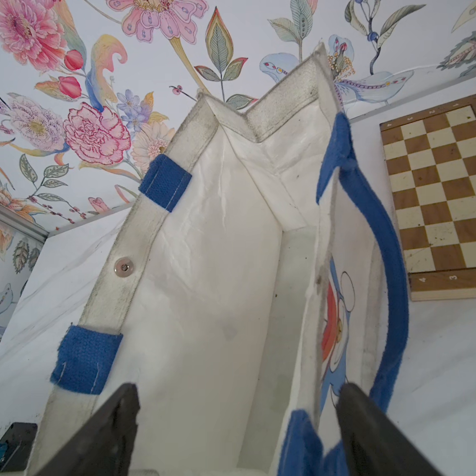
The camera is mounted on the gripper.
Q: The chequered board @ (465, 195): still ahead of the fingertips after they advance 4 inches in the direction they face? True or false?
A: true
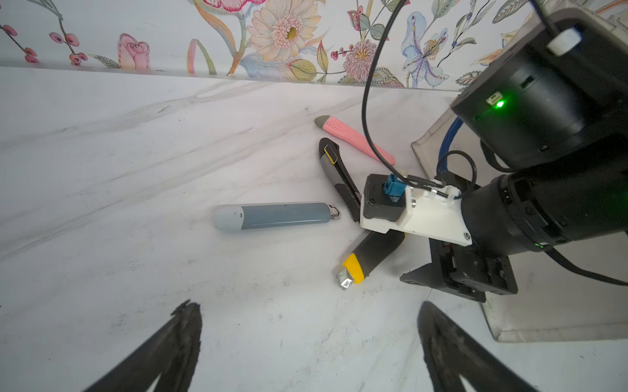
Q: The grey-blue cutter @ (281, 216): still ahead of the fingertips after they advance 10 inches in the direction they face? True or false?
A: false
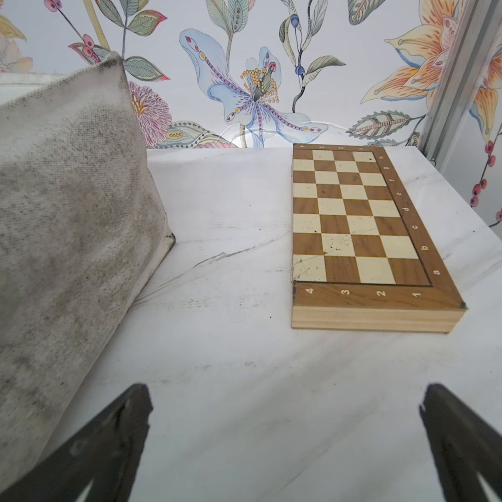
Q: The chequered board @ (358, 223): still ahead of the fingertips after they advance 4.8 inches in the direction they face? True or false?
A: true
